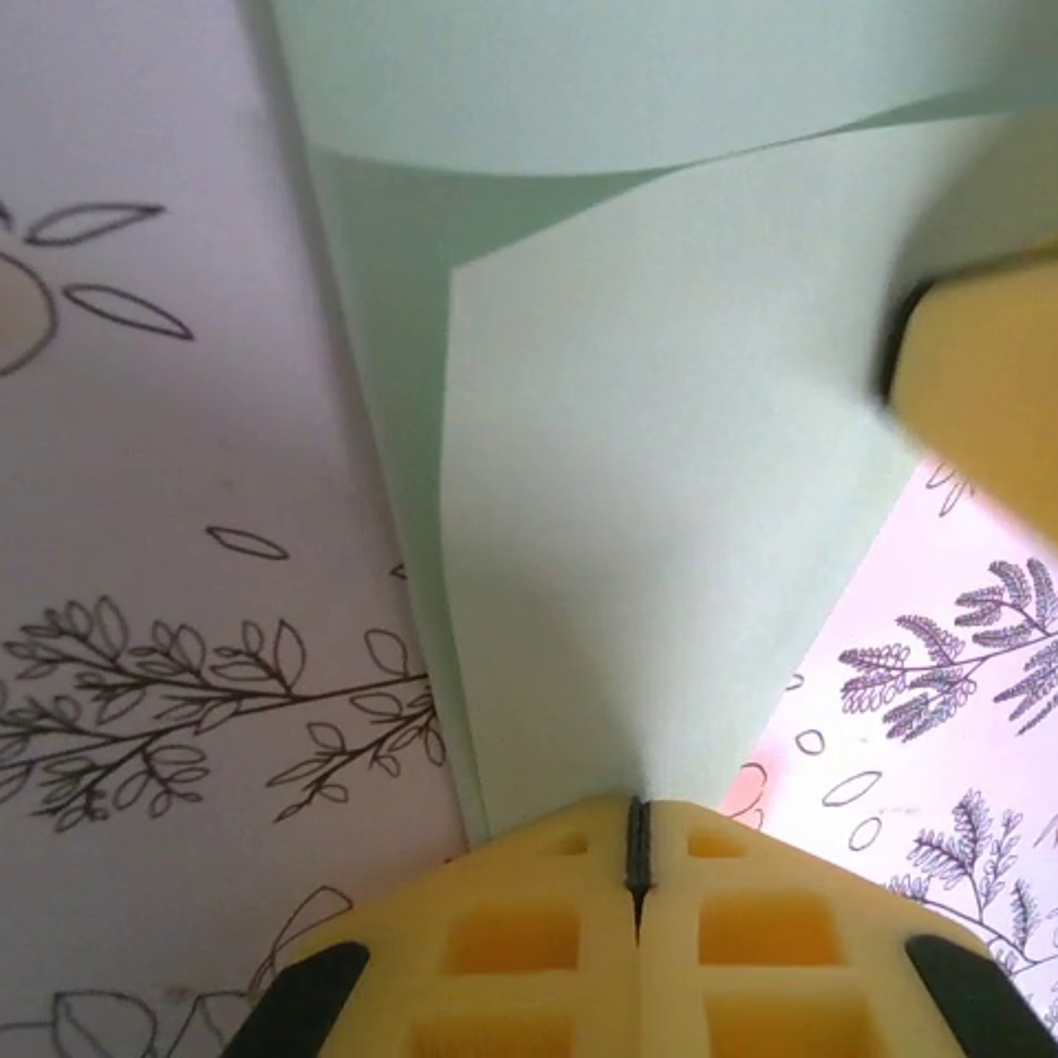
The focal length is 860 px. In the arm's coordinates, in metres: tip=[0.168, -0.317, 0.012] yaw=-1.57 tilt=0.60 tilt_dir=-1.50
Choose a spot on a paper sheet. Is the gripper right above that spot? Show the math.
Paper sheet: at (402, 225)
Spot straight below the gripper: (626, 836)
Error right in the picture ~ -0.018 m
Error up in the picture ~ 0.065 m
Picture right, in the arm's axes = (cos(yaw), sin(yaw)) = (cos(-1.57), sin(-1.57)) = (0.001, -1.000)
Picture up, in the arm's axes = (-sin(yaw), cos(yaw)) = (1.000, 0.001)
Move = error right * picture right + error up * picture up = -0.018 * (0.001, -1.000) + 0.065 * (1.000, 0.001) = (0.065, 0.018) m
Goal = tip + move = (0.168, -0.317) + (0.065, 0.018) = (0.233, -0.299) m
Length of the move = sqrt(0.065**2 + 0.018**2) = 0.067 m
Lined up (within 0.02 m)? 0.067 >= 0.02, so no
